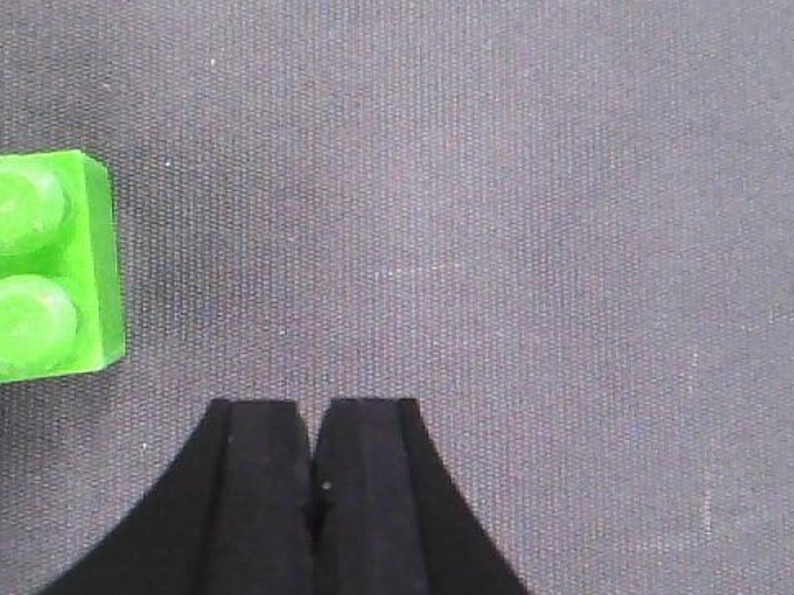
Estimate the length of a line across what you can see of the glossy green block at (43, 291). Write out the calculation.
Real size ≈ 5.7 cm
Opposite edges: (30, 156), (52, 374)
Size in pixels = sqrt((52 - 30)^2 + (374 - 156)^2) = 219 px
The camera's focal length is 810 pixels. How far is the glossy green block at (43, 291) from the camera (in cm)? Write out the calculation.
Depth = focal length * real size / size in pixels = 810 * 5.7 / 219 = 21.1 cm
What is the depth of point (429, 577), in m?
0.075
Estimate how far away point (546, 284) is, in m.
0.255
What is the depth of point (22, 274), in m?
0.211
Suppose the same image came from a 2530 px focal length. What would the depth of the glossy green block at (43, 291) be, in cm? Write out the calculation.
Depth = focal length * real size / size in pixels = 2530 * 5.7 / 219 = 65.8 cm
